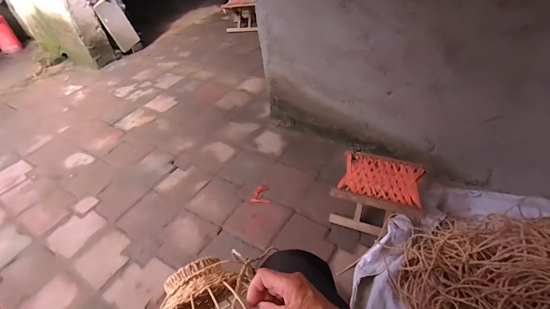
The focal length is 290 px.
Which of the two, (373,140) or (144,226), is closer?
(144,226)

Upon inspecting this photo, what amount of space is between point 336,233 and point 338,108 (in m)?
0.540

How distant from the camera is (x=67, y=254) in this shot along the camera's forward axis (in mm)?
1081

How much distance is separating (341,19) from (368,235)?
0.766 meters

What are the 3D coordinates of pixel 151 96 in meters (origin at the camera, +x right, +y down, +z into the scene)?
(-0.803, -0.380, 1.889)

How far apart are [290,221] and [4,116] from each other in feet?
6.691

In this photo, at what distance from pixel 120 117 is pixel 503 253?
75.09 inches

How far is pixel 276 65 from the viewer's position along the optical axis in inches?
50.61

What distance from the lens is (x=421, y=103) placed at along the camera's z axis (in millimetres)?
1034

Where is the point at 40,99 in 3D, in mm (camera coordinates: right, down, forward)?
(-1625, -382, 2008)

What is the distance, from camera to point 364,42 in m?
1.011

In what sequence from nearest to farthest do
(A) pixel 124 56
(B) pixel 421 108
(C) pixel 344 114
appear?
1. (B) pixel 421 108
2. (C) pixel 344 114
3. (A) pixel 124 56

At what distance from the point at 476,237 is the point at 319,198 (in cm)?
51.6

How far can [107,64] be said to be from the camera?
2381mm

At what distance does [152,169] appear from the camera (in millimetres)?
1386

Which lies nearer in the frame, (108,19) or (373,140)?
(373,140)

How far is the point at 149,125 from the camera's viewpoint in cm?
163.1

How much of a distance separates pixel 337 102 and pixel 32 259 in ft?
4.436

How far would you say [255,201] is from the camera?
1.194 metres

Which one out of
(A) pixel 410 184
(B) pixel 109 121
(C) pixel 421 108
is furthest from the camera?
(B) pixel 109 121

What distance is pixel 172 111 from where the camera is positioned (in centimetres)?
170.4

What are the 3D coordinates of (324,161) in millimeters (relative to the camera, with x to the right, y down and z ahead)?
(223, 30, 1308)
